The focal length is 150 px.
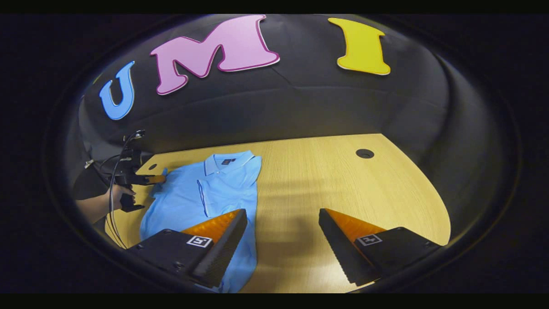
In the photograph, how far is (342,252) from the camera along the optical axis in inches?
2.99

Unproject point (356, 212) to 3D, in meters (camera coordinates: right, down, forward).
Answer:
(0.163, 0.132, 0.239)

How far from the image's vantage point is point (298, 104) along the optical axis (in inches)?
16.19

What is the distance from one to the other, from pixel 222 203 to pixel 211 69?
1.308ft

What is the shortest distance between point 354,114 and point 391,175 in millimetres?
258

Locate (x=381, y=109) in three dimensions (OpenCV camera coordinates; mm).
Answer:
(382, -184, 396)

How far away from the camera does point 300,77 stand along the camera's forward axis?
13.46 inches

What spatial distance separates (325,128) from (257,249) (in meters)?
0.453

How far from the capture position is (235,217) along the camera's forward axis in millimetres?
122

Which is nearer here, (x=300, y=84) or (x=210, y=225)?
(x=210, y=225)

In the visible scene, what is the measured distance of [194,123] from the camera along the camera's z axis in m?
0.456

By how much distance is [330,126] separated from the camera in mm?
470

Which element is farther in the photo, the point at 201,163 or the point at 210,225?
the point at 201,163

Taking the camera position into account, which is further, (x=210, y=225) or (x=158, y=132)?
(x=158, y=132)

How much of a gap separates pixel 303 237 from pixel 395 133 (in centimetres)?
58.7

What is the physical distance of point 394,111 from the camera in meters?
0.388

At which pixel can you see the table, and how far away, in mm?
[353,188], 292 mm

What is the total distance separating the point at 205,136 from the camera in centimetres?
51.1
